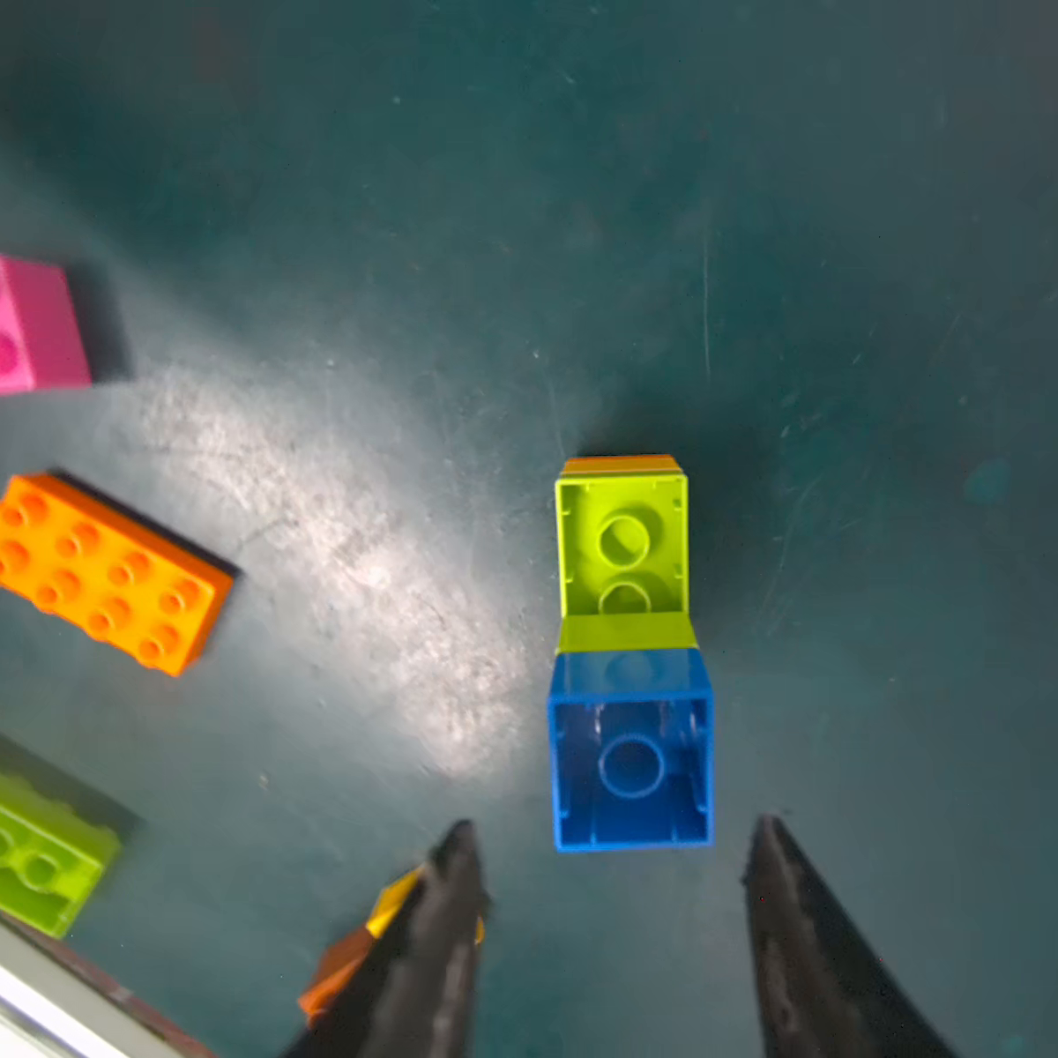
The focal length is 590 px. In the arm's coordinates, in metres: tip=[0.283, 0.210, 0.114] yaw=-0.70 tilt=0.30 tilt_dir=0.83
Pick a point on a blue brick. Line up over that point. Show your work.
Blue brick: pixel (629, 751)
Where the gripper would land: (606, 751)
Error right in the picture ~ 0.004 m
Error up in the picture ~ 0.000 m
Picture right, in the arm's axes = (cos(yaw), sin(yaw)) = (cos(-0.70), sin(-0.70)) = (0.765, -0.644)
Picture up, in the arm's axes = (-sin(yaw), cos(yaw)) = (0.644, 0.765)
Move = error right * picture right + error up * picture up = 0.004 * (0.765, -0.644) + 0.000 * (0.644, 0.765) = (0.003, -0.003) m
New position = tip + move = (0.283, 0.210) + (0.003, -0.003) = (0.286, 0.207) m
Length of the move = sqrt(0.003**2 + (-0.003)**2) = 0.004 m
Lined up before the move (within 0.02 m)? 0.004 < 0.02, so yes
